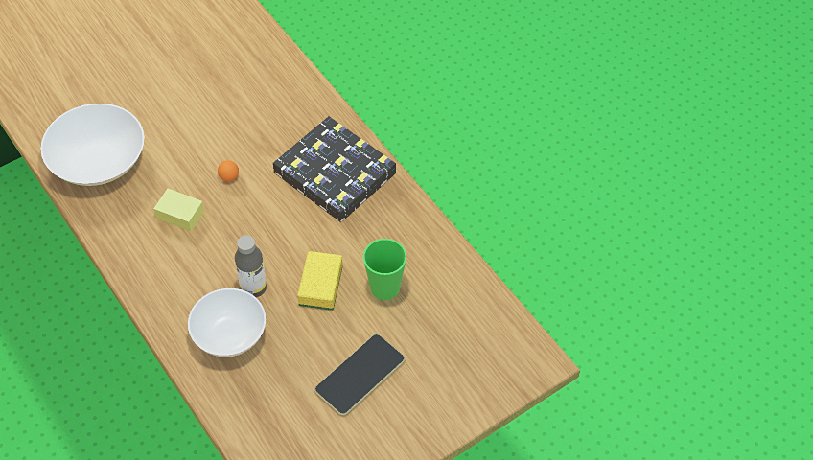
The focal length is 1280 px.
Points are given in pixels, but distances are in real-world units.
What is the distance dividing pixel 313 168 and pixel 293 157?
0.046 metres

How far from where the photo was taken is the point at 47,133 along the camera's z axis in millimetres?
2402

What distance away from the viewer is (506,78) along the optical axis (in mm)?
3639

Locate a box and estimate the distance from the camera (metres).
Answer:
[335, 169], 2.386 metres

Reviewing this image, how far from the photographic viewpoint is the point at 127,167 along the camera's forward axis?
2356 mm

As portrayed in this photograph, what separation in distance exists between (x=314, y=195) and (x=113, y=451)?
99.1 cm

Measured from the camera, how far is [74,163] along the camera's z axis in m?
2.424

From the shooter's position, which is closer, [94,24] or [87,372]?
[94,24]

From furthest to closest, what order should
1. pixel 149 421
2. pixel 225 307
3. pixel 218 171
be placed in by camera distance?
1. pixel 149 421
2. pixel 218 171
3. pixel 225 307

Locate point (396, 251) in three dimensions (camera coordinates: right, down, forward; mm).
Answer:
(-18, 38, 2227)

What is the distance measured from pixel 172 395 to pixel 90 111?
874mm

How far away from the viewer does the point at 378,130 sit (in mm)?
3526

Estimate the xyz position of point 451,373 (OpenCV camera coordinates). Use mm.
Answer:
(76, 244, 2181)

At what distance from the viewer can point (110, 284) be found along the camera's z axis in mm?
2277

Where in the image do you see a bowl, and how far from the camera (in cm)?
[226,322], 222.9 cm

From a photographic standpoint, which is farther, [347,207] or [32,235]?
[32,235]

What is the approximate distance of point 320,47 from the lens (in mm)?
3701

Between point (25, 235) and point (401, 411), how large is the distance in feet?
5.121

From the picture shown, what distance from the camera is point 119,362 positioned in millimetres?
3108
